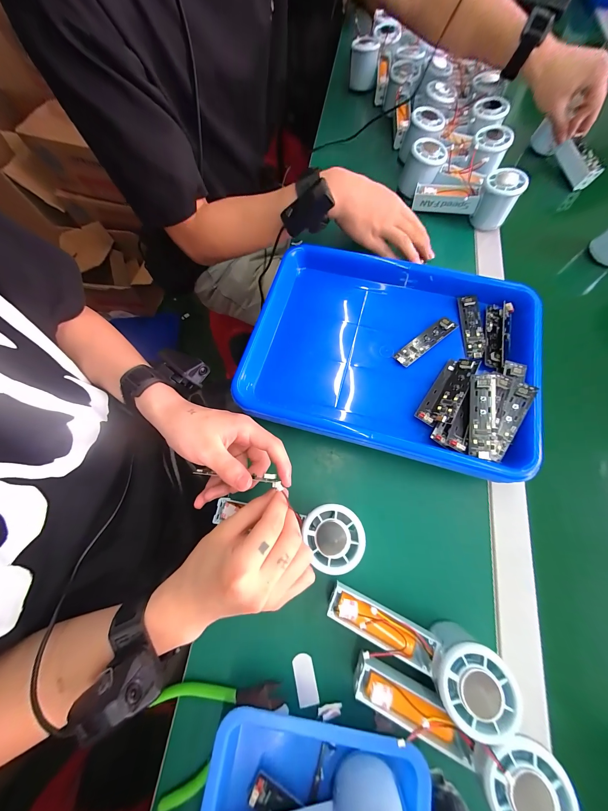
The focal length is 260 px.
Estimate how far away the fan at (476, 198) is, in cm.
41.7
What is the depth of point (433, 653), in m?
0.215
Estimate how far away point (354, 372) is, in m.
0.305
